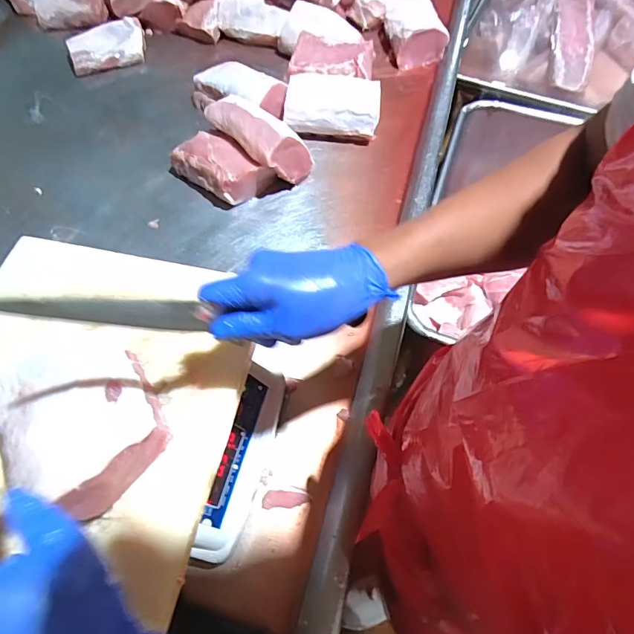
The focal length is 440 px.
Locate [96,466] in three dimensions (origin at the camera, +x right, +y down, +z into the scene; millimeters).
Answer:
(-166, 112, 324)

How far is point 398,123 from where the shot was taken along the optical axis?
2.860 ft

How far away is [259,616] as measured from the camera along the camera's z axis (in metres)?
0.480

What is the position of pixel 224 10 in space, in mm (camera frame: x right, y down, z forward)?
(-216, -711, 1007)

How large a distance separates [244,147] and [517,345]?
2.052 ft

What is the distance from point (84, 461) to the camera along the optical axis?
0.327 metres

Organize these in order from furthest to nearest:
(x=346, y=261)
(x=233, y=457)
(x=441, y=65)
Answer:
(x=441, y=65)
(x=233, y=457)
(x=346, y=261)

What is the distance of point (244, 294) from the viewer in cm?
31.7

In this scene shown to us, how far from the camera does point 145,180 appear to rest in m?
0.804

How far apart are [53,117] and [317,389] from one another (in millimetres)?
828

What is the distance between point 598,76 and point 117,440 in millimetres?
1416

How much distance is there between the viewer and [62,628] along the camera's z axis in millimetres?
226

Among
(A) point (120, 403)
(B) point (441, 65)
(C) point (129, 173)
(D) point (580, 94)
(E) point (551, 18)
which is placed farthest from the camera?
(E) point (551, 18)

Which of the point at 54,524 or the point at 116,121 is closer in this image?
the point at 54,524

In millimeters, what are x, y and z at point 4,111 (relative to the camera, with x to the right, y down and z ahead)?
(-671, -441, 920)

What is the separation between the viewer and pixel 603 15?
4.428 ft

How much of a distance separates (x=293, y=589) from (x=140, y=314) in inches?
14.96

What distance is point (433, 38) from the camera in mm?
924

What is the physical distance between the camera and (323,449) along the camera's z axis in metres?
0.572

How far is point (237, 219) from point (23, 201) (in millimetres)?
410

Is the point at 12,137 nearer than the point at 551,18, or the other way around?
the point at 12,137

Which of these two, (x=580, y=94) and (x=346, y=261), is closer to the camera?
(x=346, y=261)
